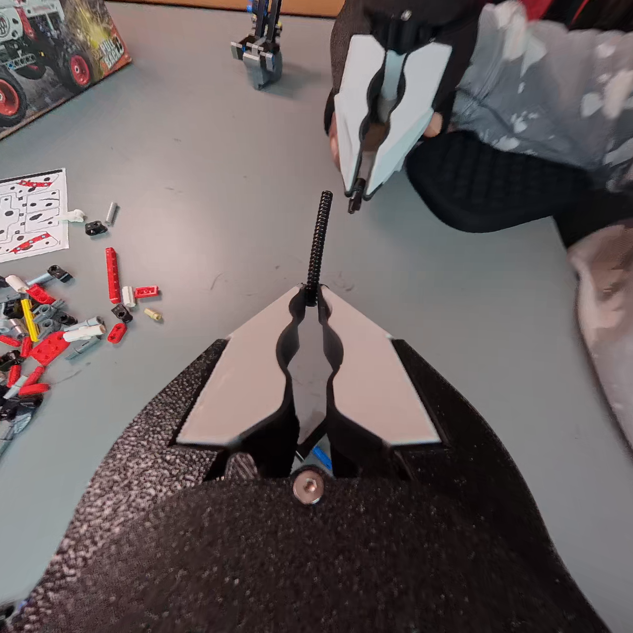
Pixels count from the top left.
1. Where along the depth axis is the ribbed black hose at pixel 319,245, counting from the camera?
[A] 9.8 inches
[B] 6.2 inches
[B]
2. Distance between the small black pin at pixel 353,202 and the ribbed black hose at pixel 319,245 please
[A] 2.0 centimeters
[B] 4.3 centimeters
[B]
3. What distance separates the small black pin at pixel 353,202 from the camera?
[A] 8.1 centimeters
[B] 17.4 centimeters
[B]
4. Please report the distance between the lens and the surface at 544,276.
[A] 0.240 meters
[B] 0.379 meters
[A]
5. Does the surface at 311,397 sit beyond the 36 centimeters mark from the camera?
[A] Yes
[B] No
[B]
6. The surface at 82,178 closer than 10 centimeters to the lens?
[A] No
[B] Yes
[A]
